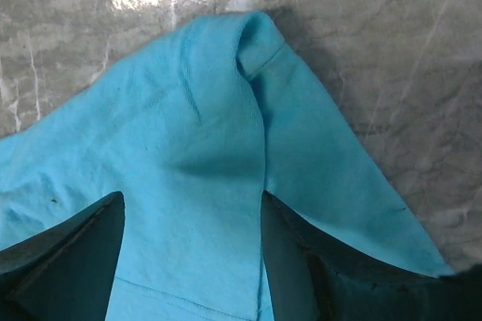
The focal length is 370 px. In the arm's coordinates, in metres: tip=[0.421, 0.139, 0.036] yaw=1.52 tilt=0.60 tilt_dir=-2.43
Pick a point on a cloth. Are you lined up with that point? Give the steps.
Cloth: at (213, 117)
Going straight down, the gripper lands at: (206, 184)
Gap right in the image ≈ 0.005 m
Gap up in the image ≈ 0.033 m
Image right, in the arm's axes = (cos(yaw), sin(yaw)) = (cos(1.52), sin(1.52)) = (0.051, 0.999)
Image up, in the arm's axes = (-sin(yaw), cos(yaw)) = (-0.999, 0.051)
Move = gap right × image right + gap up × image up = 0.005 × (0.051, 0.999) + 0.033 × (-0.999, 0.051) = (-0.033, 0.007) m
Target = tip + move = (0.421, 0.139) + (-0.033, 0.007) = (0.388, 0.146) m
Distance to move = √((-0.033)² + 0.007²) = 0.034 m
Lined up (within 0.02 m)? 0.034 ≥ 0.02, so no
